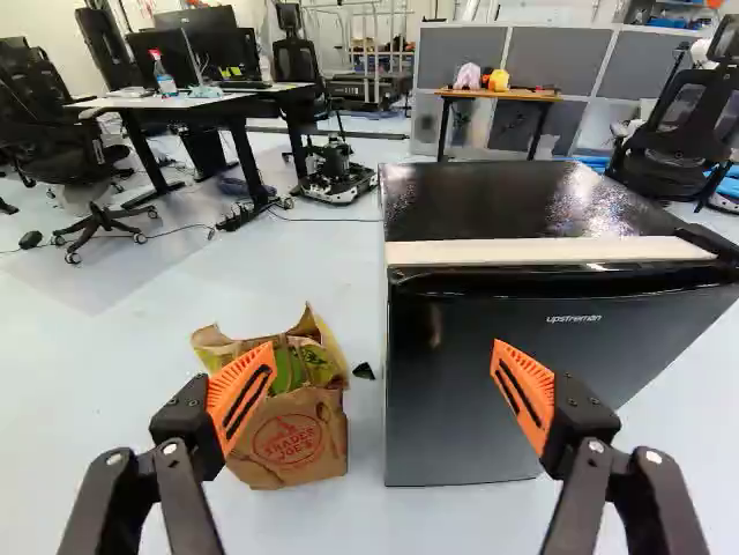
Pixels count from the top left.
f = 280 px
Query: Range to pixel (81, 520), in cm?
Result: I'd say 7.9cm.
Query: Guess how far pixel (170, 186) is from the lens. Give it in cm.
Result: 256.7cm from the camera.
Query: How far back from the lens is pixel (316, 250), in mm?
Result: Its depth is about 1738mm.
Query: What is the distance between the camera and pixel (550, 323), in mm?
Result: About 347mm from the camera.
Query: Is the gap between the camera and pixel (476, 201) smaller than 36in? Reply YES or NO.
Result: YES
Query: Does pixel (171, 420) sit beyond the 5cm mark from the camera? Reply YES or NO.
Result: YES
